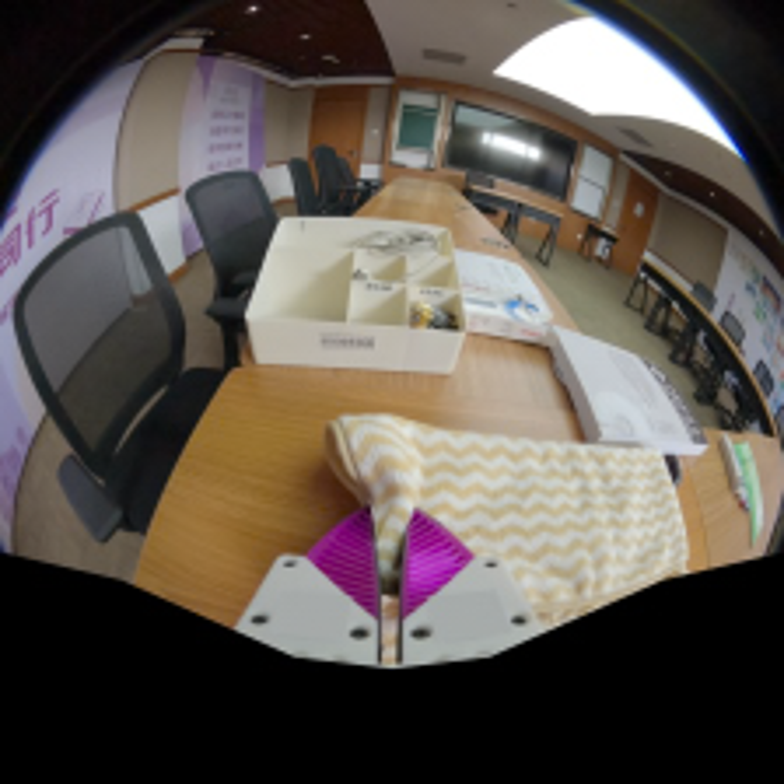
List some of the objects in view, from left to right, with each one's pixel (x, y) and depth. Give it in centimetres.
1. black mesh office chair: [236, 218], 86.7 cm
2. black mesh office chair: [299, 169], 122.4 cm
3. white storage box: [330, 292], 34.6 cm
4. black mesh office chair: [337, 194], 189.3 cm
5. black mesh office chair: [348, 176], 220.7 cm
6. black desk: [516, 208], 288.5 cm
7. black desk: [593, 232], 423.0 cm

